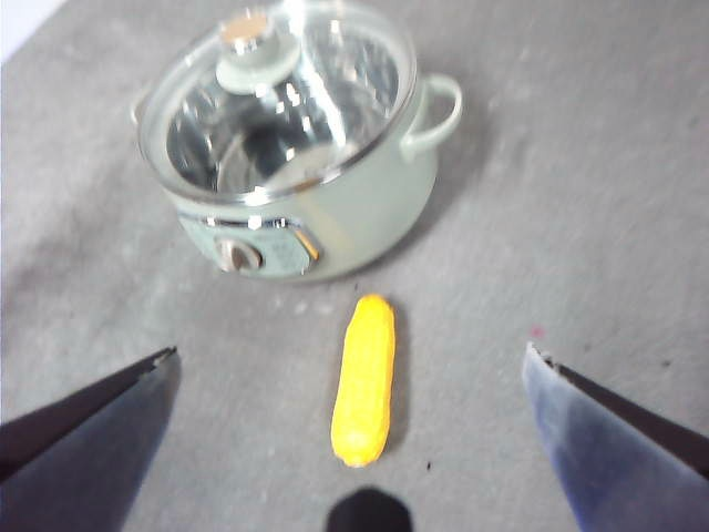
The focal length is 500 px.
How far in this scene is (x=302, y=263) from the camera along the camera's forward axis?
1.309 feet

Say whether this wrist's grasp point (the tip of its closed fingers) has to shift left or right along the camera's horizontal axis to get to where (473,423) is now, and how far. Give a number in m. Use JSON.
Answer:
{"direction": "right", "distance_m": 0.020}

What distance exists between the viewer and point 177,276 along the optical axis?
507mm

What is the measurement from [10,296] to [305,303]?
1.123 feet

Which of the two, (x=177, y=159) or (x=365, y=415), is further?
(x=177, y=159)

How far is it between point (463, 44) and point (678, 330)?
39.2 cm

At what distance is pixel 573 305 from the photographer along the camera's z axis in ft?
1.301

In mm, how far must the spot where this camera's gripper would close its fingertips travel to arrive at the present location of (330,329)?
307

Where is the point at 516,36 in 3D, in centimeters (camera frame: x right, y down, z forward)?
(17.5, -26.1, 57.3)

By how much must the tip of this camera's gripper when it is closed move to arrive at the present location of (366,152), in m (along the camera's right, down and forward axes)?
(0.002, -0.105, 0.216)

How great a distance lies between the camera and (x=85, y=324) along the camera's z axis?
50.2cm

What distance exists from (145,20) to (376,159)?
64.0 cm

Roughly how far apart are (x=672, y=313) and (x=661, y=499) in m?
0.378

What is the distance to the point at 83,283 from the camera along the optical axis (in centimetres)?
53.1

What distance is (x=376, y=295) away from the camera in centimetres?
44.5

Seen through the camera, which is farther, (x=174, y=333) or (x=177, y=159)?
(x=174, y=333)

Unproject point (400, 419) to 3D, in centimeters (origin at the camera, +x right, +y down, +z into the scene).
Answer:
(2.9, 11.9, 38.5)

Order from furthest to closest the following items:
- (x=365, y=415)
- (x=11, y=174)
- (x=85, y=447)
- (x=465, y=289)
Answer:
(x=11, y=174), (x=465, y=289), (x=365, y=415), (x=85, y=447)

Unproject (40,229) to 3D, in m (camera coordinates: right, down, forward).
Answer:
(-0.379, -0.041, 0.590)

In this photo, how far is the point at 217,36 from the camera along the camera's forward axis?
17.07 inches

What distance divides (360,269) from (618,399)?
1.257 feet

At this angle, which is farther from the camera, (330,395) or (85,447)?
(330,395)

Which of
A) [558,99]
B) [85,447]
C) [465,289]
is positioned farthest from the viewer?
[558,99]

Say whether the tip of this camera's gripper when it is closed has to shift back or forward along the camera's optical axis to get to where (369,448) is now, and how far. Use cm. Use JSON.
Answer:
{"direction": "forward", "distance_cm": 21.9}

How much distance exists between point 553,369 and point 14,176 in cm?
75.7

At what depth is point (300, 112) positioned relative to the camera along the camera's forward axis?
19.27 inches

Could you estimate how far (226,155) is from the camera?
483 millimetres
